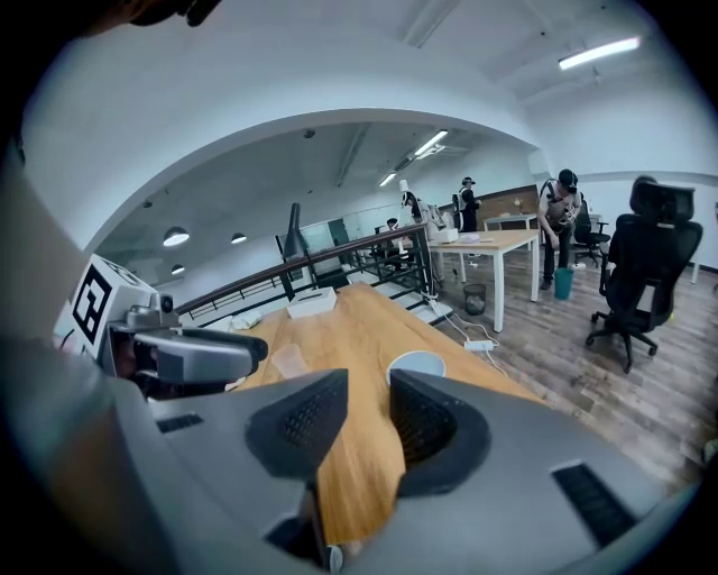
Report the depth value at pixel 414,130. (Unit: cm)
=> 321.6 cm from the camera.
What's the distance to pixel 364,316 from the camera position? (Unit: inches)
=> It's about 23.1 in away.
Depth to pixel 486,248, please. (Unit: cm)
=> Looks like 110.9 cm.
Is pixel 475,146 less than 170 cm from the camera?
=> Nope
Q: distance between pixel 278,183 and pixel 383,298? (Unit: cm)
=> Best guess: 522.9 cm.
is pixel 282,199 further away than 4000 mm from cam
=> Yep
